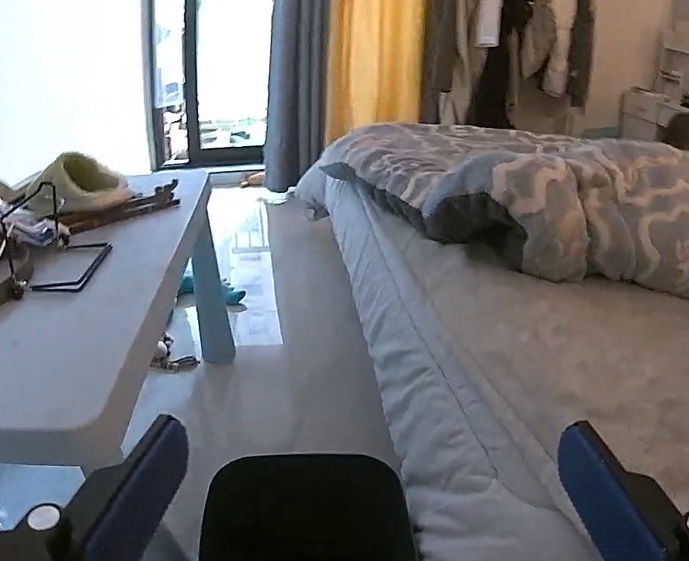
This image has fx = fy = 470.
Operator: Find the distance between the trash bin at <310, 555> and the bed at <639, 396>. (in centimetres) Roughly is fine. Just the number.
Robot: 52
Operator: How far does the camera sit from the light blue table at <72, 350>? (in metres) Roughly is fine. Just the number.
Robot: 0.40
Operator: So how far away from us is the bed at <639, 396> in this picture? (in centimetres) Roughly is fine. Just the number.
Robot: 36
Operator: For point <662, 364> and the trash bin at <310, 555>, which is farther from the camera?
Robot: trash bin at <310, 555>
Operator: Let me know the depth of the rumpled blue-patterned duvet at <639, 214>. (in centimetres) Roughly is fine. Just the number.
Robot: 56
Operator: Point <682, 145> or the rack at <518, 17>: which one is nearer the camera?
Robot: point <682, 145>
